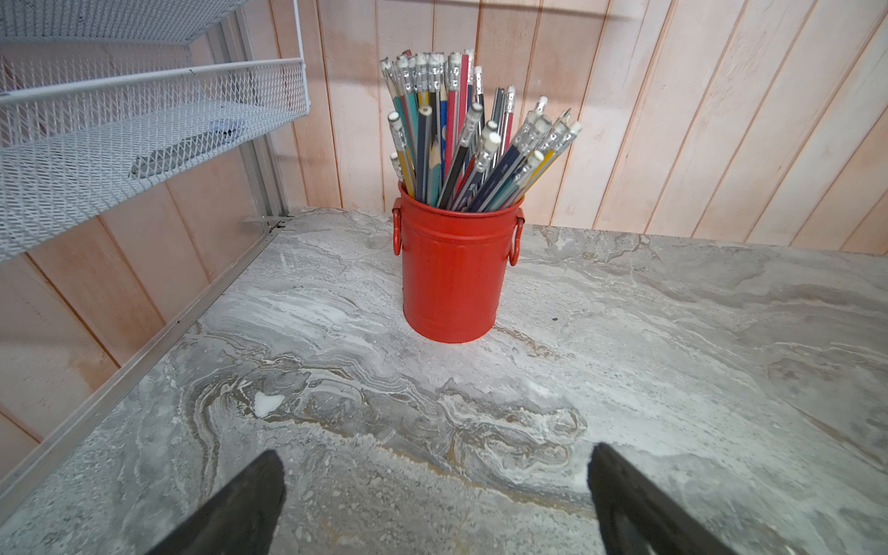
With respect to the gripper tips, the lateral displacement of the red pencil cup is 1.9 centimeters right.
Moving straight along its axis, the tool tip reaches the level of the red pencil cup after 14.3 centimeters.
